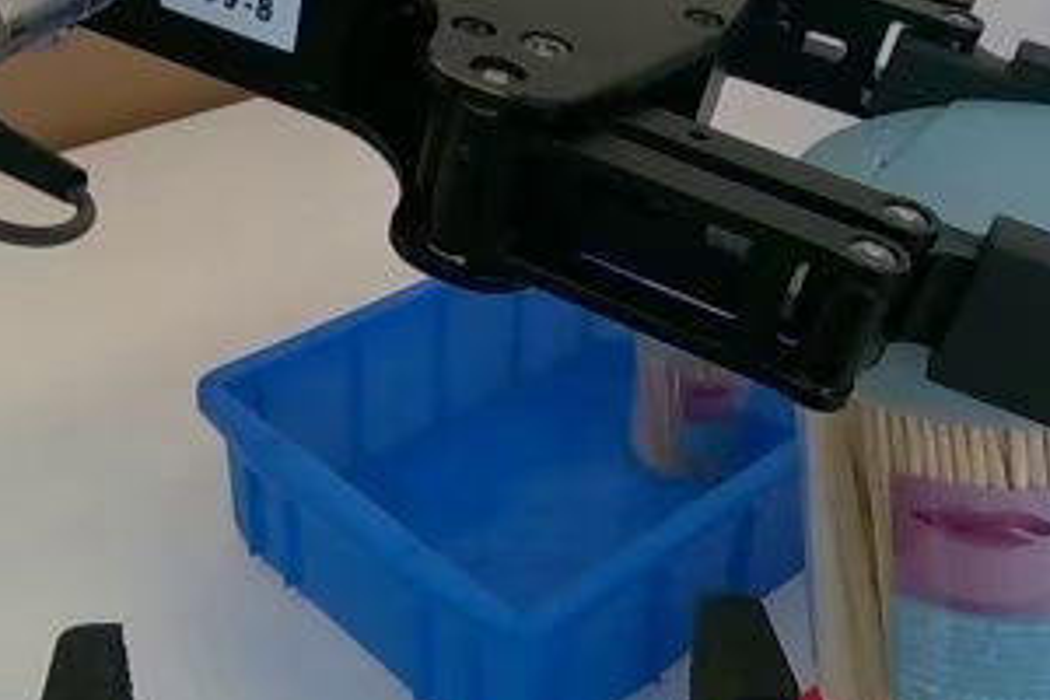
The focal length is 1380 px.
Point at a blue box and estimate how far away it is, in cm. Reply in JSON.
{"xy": [435, 474], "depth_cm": 56.9}
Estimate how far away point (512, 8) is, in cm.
15.9
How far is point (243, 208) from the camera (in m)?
0.764
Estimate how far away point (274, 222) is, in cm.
75.2
